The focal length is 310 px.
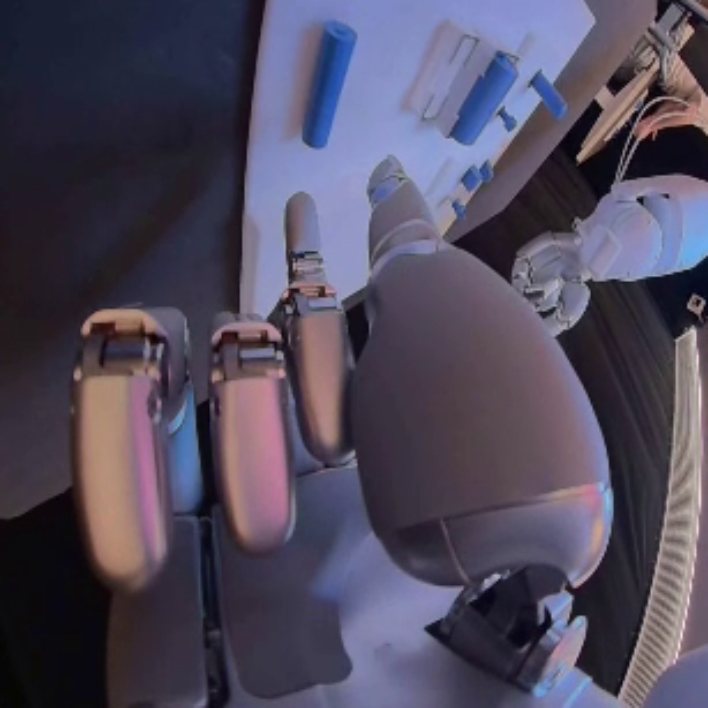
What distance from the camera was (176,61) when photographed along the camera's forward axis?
0.079 m

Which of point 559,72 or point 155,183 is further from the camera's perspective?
point 559,72

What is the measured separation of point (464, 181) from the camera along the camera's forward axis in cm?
33.1

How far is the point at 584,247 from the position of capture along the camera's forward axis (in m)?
0.329

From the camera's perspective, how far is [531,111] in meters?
0.303

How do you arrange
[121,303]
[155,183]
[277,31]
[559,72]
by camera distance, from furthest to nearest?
[559,72], [121,303], [155,183], [277,31]

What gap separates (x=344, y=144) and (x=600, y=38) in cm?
42.6

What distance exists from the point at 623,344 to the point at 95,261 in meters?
2.126

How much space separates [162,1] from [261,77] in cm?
4.9

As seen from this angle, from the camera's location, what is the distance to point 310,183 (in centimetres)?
18.1

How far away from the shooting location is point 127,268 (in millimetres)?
139

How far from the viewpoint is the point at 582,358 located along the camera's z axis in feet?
3.850

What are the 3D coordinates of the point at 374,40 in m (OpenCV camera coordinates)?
(0.009, -0.120, 0.117)

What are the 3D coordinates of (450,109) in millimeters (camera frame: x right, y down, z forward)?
(67, -133, 178)

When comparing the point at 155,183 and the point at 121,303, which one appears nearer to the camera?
the point at 155,183

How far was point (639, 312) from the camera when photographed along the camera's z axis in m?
1.644

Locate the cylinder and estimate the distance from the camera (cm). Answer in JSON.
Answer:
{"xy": [330, 84], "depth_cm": 10.9}

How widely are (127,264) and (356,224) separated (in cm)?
19.0
